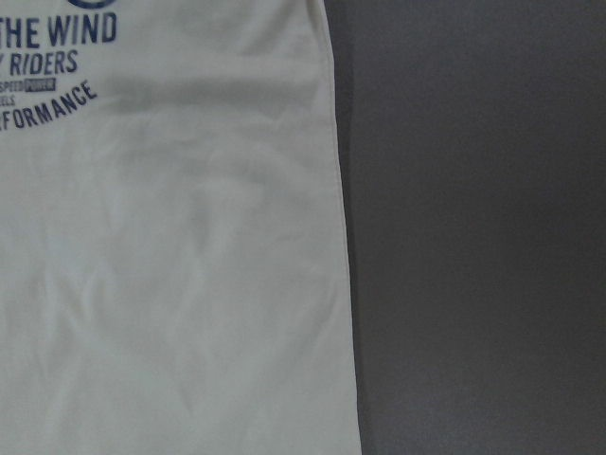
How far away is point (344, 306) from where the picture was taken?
0.754ft

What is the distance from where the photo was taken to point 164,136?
234 millimetres

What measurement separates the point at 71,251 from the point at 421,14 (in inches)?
8.75

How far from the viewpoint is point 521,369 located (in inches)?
8.78

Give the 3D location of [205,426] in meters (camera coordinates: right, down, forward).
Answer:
(-0.054, 0.110, 0.240)

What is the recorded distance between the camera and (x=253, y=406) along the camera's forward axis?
23.7cm

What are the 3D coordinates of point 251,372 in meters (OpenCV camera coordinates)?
(-0.029, 0.079, 0.236)

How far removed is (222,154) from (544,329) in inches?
7.40

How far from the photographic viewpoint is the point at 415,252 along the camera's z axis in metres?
0.225

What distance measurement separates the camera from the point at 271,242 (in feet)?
0.759

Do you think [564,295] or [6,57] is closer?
[564,295]

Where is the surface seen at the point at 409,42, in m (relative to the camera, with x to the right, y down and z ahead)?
(0.053, -0.093, 0.221)

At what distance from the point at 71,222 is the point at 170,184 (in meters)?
0.059

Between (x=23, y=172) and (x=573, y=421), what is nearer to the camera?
(x=573, y=421)

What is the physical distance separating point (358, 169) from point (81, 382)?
193mm

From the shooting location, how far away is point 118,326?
24.1 cm

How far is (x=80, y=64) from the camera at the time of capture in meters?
0.236

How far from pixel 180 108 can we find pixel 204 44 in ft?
0.117

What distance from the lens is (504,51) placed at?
0.216m

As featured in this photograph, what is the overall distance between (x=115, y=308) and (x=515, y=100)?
23.5cm
